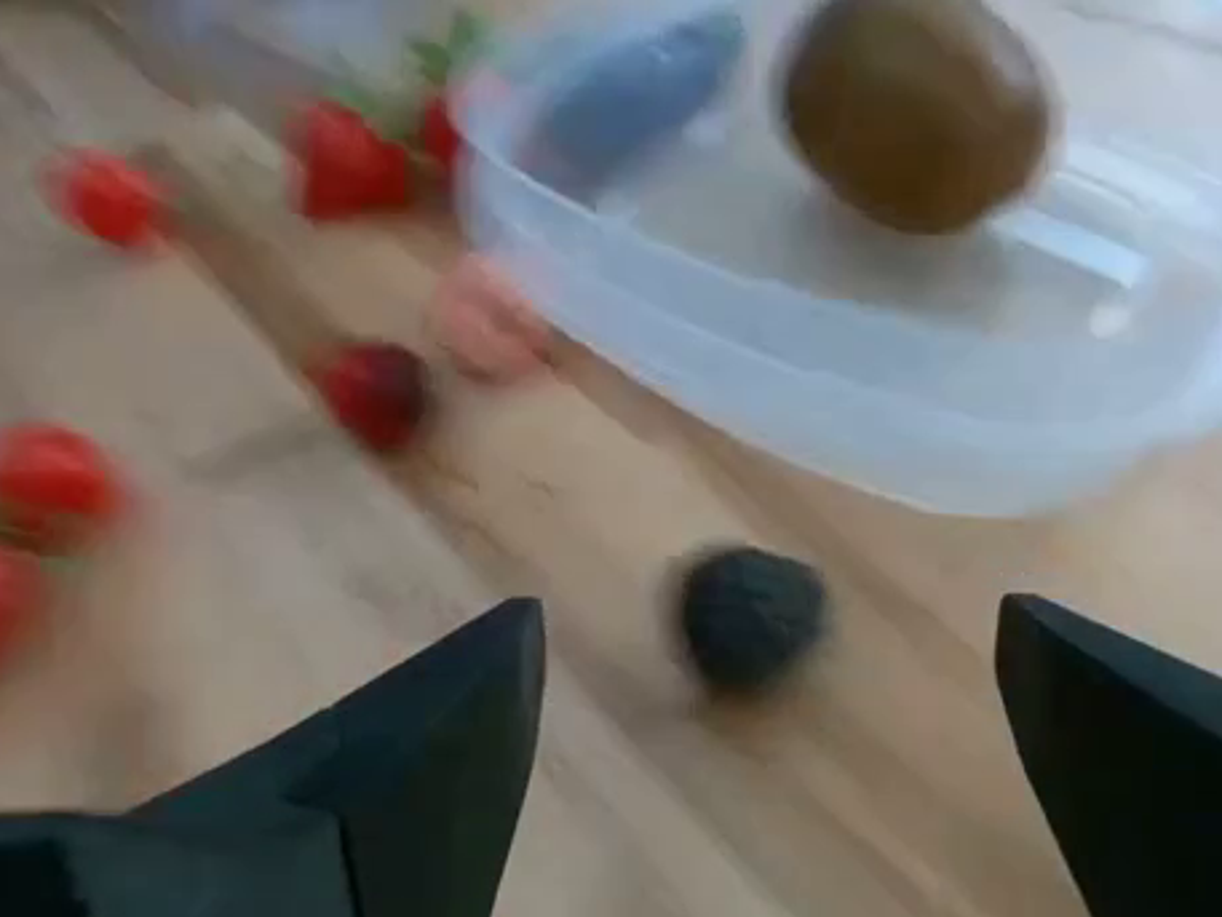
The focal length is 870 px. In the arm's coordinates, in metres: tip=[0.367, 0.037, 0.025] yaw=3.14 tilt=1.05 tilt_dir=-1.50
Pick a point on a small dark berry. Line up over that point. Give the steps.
Small dark berry: at (752, 616)
Going straight down, the gripper lands at: (797, 756)
Offset right in the picture ≈ -0.005 m
Offset up in the picture ≈ 0.017 m
Picture right, in the arm's axes = (cos(yaw), sin(yaw)) = (cos(3.14), sin(3.14)) = (-1.000, 0.002)
Picture up, in the arm's axes = (-sin(yaw), cos(yaw)) = (-0.002, -1.000)
Move = offset right × picture right + offset up × picture up = -0.005 × (-1.000, 0.002) + 0.017 × (-0.002, -1.000) = (0.005, -0.017) m
Goal = tip + move = (0.367, 0.037) + (0.005, -0.017) = (0.372, 0.020) m
Distance to move = √(0.005² + (-0.017)²) = 0.018 m
Lined up already (within 0.02 m)? 0.018 < 0.02, so yes
